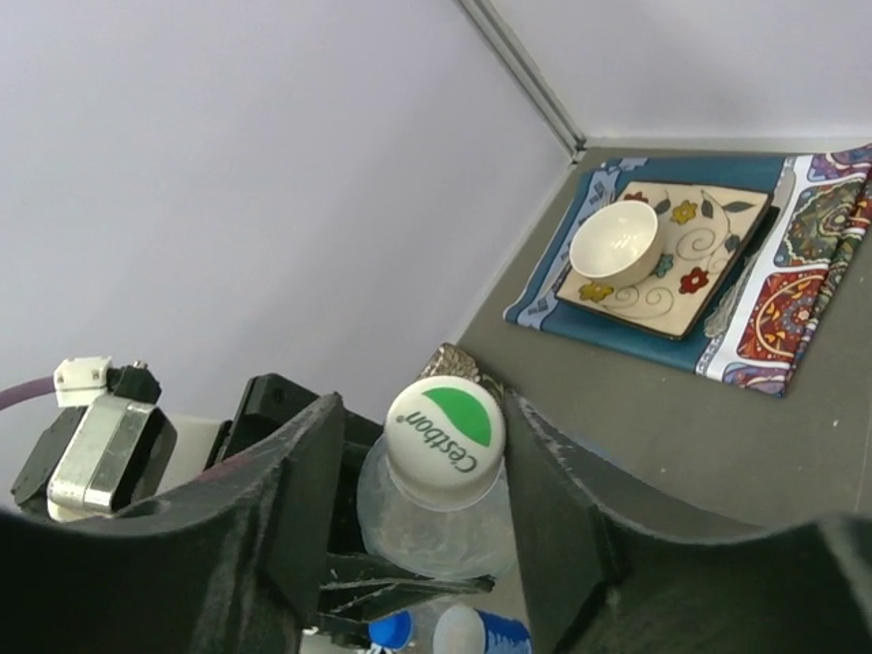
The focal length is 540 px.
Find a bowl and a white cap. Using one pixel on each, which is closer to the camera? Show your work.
Bowl: pixel (616, 248), depth ≈ 70.2 cm
White cap: pixel (443, 425), depth ≈ 13.8 cm
Comparison: 13.8 < 70.2
Closer to the camera: white cap
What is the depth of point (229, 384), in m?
0.78
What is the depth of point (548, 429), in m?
0.11
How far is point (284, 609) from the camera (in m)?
0.09
